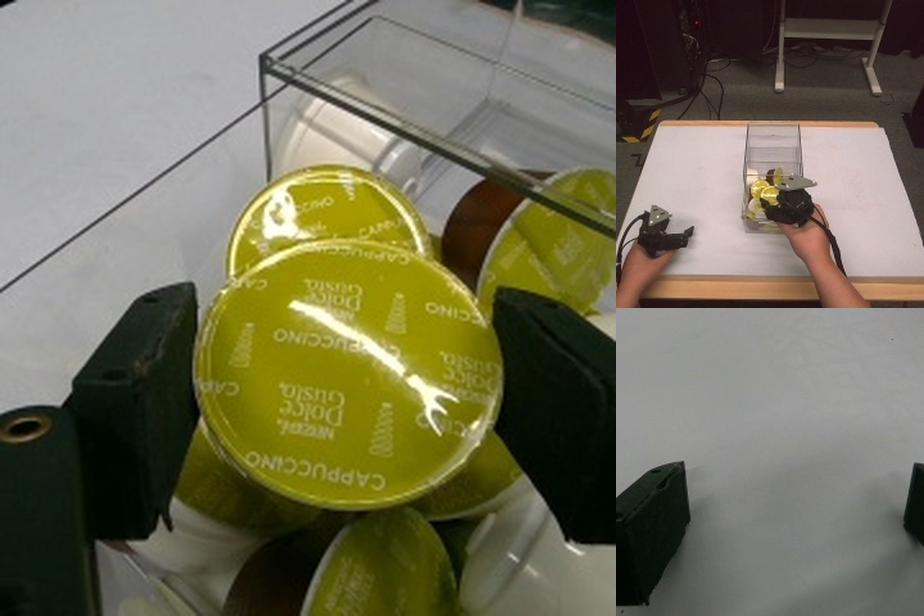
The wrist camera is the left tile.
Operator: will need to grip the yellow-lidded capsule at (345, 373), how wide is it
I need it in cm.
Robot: 4.8cm
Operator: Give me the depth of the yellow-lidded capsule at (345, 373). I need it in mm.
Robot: 88mm
